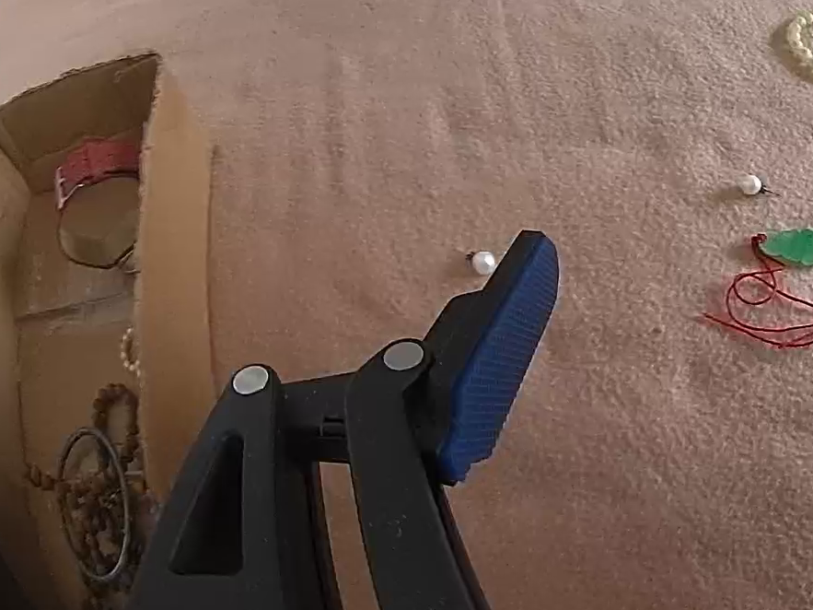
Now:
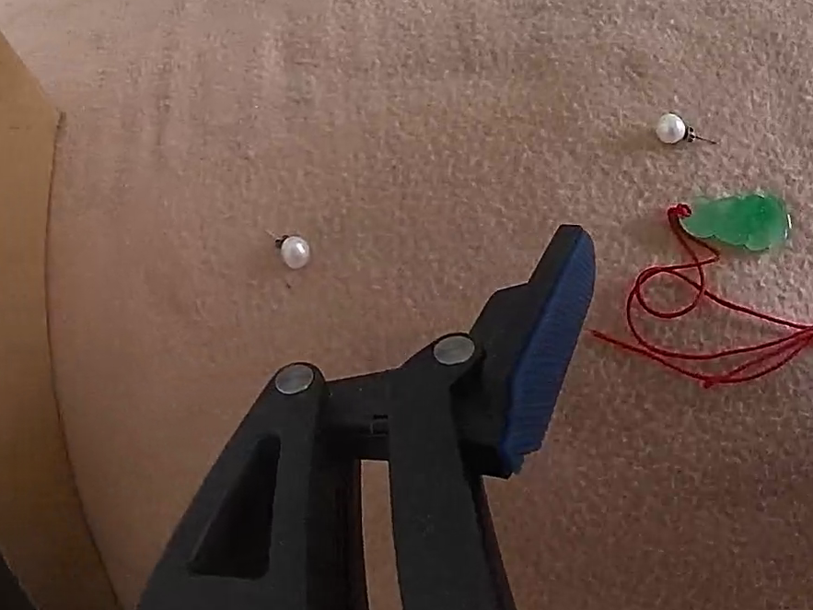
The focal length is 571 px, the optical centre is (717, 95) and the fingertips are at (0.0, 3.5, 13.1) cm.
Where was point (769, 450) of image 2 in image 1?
out of view
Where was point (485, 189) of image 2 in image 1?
[626, 222]
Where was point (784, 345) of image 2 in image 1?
out of view
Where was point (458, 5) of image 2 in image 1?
[590, 93]
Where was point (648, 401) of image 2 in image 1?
[740, 359]
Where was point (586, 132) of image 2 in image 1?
[694, 186]
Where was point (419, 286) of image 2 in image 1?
[581, 286]
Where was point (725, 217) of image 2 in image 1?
[788, 243]
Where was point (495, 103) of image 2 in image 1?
[627, 165]
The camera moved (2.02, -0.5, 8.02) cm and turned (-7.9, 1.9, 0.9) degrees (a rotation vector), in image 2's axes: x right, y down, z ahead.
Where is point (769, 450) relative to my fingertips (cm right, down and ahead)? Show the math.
In image 1: out of view, so can't triangulate
Depth by eye ≈ 12.0 cm
Right of the camera ≈ 1.3 cm
Down from the camera ≈ 8.7 cm
From the fingertips = (right, down, depth) - fingertips = (1.3, 8.7, 12.0) - (0.0, 3.5, 13.1) = (1.3, 5.2, -1.1) cm
Between the fingers? no
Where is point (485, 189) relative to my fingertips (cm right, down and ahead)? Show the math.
In image 1: (626, 222)
Lens distortion: too large to triangulate
Depth by eye ≈ 14.5 cm
Right of the camera ≈ -6.3 cm
Down from the camera ≈ 2.6 cm
From the fingertips = (right, down, depth) - fingertips = (-6.3, 2.6, 14.5) - (0.0, 3.5, 13.1) = (-6.3, -0.9, 1.4) cm
Between the fingers? no
